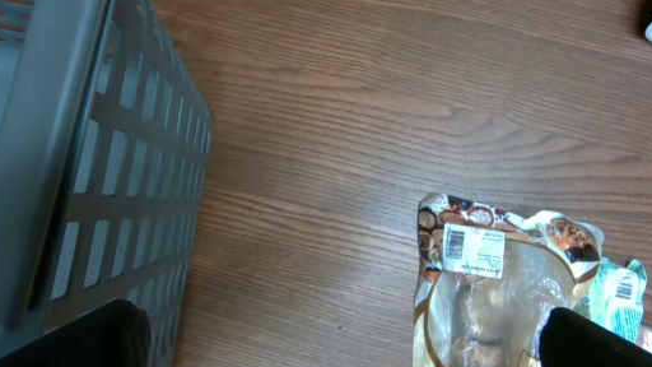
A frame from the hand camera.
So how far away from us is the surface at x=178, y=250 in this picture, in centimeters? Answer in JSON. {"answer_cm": 29.8}
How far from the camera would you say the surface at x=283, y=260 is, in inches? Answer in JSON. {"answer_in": 14.8}
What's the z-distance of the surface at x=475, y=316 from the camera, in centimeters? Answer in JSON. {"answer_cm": 34.0}
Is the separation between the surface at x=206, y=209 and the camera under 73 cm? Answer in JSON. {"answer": true}
